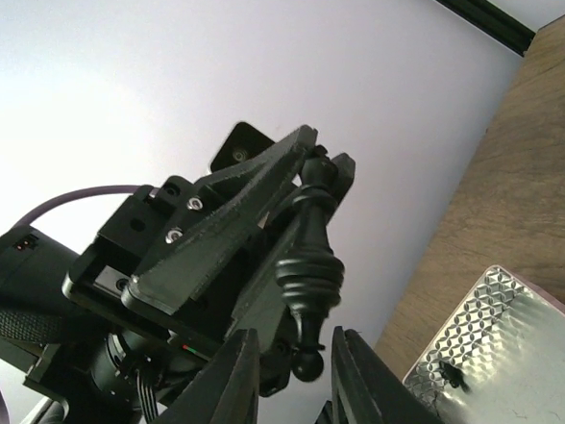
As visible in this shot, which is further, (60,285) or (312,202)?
(60,285)

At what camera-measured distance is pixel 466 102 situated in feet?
2.189

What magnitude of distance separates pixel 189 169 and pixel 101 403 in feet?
1.428

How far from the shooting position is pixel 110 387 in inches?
8.26

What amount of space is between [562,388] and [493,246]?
0.625 feet

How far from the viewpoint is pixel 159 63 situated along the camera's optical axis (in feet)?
1.974

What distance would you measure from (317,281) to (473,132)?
27.00 inches

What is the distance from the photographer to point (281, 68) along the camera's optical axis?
24.68 inches

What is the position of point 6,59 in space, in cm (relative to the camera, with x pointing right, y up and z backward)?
(-41.8, 23.1, -57.1)

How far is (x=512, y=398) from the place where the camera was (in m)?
0.325

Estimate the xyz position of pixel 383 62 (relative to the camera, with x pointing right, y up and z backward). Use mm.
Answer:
(176, 260, -647)

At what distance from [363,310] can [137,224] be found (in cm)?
56.0

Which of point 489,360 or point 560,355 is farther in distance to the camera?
point 489,360

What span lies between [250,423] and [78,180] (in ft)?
1.997

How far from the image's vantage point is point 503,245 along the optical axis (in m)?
0.436

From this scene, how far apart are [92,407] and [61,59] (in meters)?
0.556

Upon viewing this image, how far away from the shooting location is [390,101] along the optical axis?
0.651 metres

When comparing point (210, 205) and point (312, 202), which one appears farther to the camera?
point (210, 205)

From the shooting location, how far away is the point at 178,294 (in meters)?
0.134

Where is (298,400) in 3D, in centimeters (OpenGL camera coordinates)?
(2.8, -33.2, -65.4)

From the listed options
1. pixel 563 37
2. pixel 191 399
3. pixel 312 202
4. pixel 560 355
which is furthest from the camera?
pixel 563 37

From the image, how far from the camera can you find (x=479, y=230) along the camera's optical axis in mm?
492

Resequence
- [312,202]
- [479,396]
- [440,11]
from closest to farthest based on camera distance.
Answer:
[312,202]
[479,396]
[440,11]
